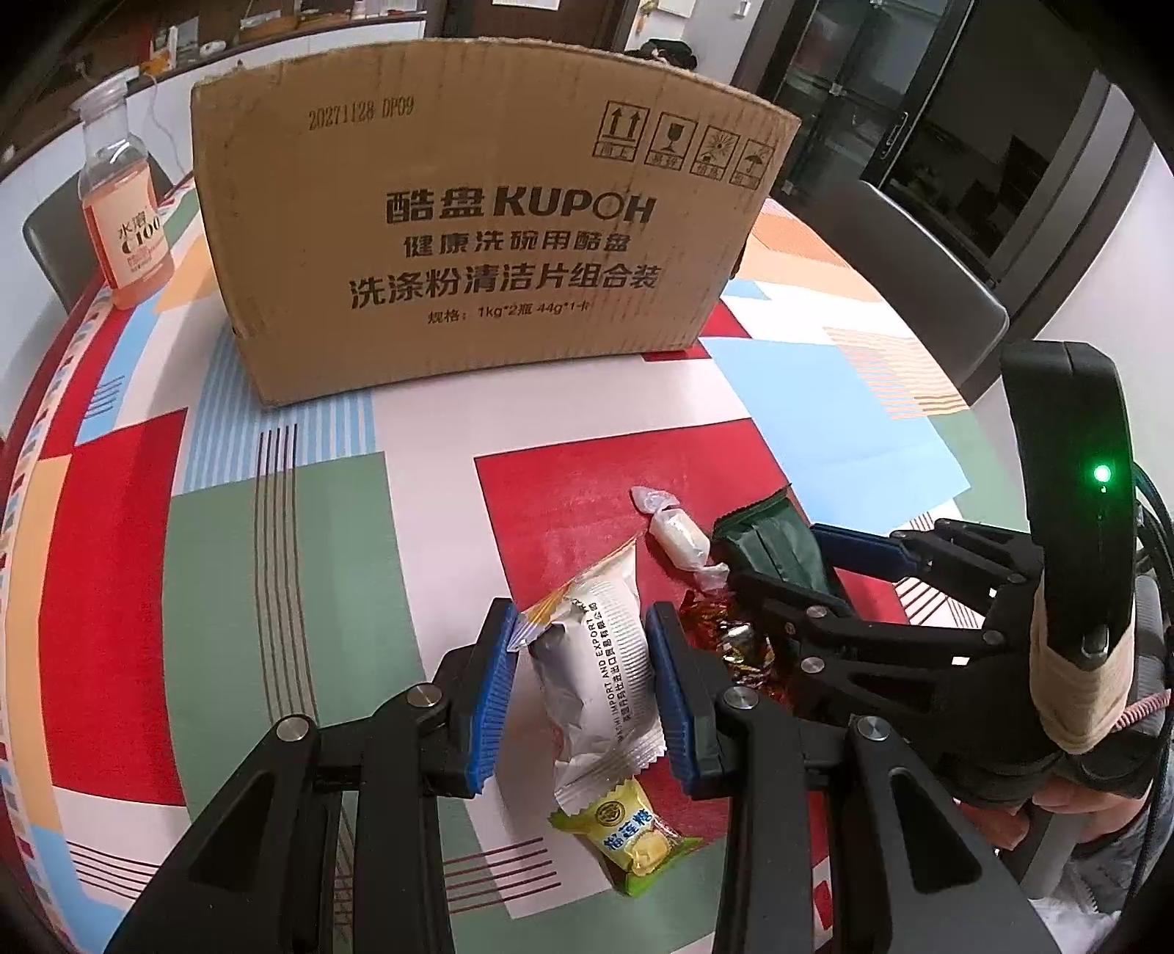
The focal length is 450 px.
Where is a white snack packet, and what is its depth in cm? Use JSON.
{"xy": [687, 544], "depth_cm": 17.3}
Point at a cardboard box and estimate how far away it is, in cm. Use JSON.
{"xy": [425, 207], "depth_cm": 12.2}
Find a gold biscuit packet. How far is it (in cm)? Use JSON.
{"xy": [621, 823], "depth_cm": 11.3}
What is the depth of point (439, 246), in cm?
13.8
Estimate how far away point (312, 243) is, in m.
0.114
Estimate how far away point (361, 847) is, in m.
0.043
